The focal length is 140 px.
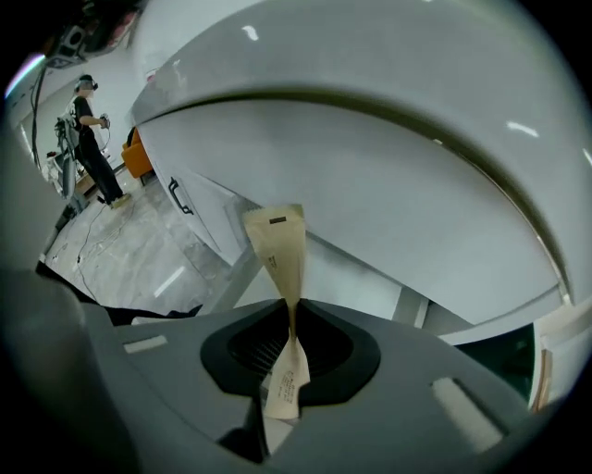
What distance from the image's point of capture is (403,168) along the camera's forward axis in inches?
2.11

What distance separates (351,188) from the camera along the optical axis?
0.08m

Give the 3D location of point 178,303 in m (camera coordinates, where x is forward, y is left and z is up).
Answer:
(0.559, 0.624, -0.360)

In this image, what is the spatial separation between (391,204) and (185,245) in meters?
1.00

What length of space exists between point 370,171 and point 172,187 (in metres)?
0.46

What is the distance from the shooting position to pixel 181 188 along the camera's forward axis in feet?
0.92

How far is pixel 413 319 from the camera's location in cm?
13.5

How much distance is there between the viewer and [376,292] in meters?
0.21

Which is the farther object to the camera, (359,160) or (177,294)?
(177,294)

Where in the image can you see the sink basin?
(389, 139)

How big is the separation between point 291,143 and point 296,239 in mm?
71

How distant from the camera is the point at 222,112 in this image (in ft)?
0.27

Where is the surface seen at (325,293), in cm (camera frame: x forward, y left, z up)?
(21.5, -4.6, -9.7)

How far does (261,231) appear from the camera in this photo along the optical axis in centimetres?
11.4

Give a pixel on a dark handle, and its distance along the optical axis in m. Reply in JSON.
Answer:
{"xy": [176, 195], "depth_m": 0.324}

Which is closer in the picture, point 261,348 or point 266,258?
point 261,348

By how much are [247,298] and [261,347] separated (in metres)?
0.15

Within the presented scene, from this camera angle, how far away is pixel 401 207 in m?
0.07

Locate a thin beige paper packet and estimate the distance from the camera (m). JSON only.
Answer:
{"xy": [277, 245], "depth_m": 0.113}

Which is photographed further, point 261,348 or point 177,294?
point 177,294
